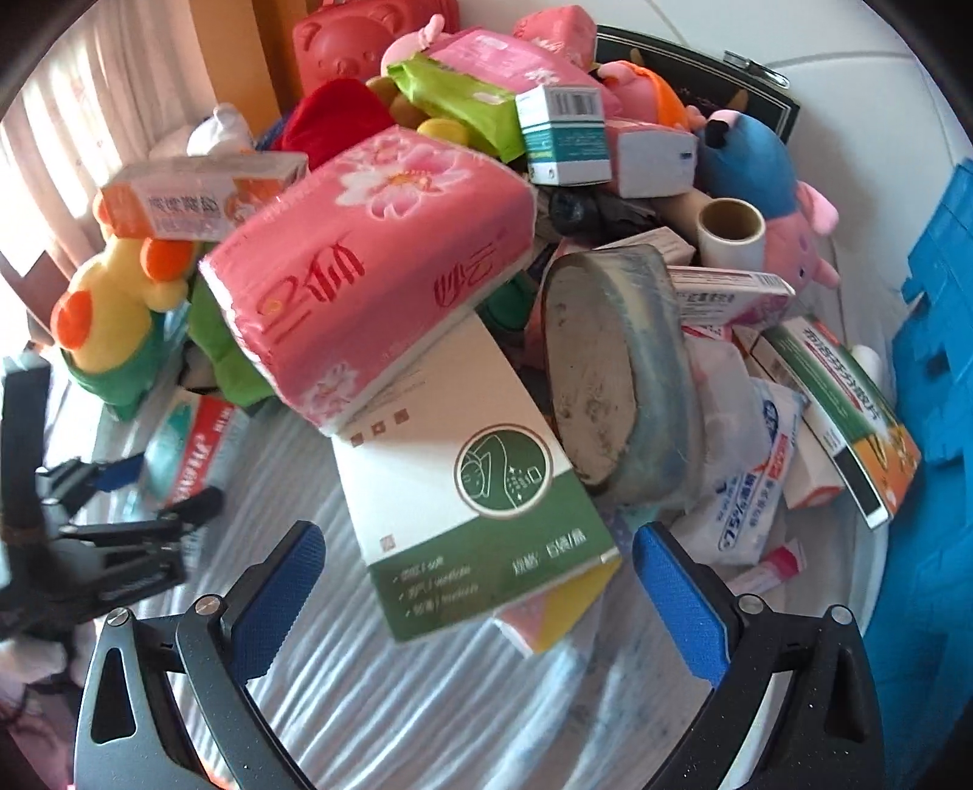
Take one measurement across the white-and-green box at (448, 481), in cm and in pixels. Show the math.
Physical size: about 7.1 cm
Edges: (354, 526), (552, 432)
Size in pixels = sqrt((552 - 354)^2 + (526 - 432)^2) = 219 px
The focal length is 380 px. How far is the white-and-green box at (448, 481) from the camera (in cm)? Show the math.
Depth = focal length * physical size / size in pixels = 380 * 7.1 / 219 = 12.3 cm
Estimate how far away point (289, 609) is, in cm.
8.0
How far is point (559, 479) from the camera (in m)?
0.111
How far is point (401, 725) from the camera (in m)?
0.134
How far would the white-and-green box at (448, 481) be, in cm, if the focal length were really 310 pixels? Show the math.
Depth = focal length * physical size / size in pixels = 310 * 7.1 / 219 = 10.1 cm
